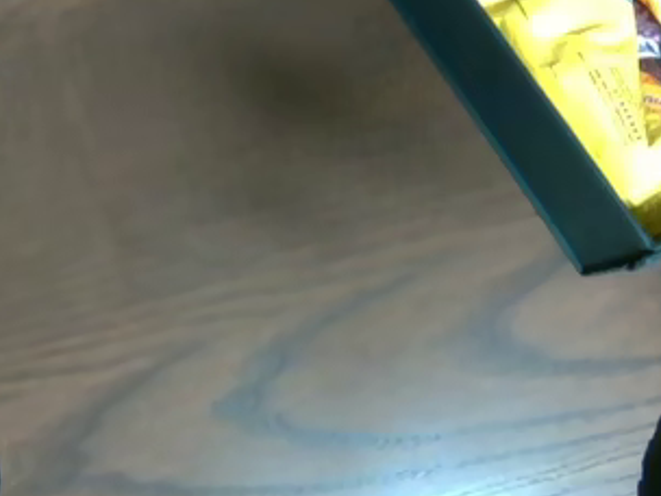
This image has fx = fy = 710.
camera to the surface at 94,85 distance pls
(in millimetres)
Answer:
347 millimetres
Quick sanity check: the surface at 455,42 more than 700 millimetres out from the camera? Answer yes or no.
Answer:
No
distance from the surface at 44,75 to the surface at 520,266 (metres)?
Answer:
0.252 metres
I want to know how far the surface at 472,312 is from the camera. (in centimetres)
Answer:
32.5 centimetres
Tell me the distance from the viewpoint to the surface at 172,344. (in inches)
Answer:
13.1 inches
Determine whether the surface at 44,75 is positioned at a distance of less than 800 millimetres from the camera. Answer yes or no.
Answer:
Yes
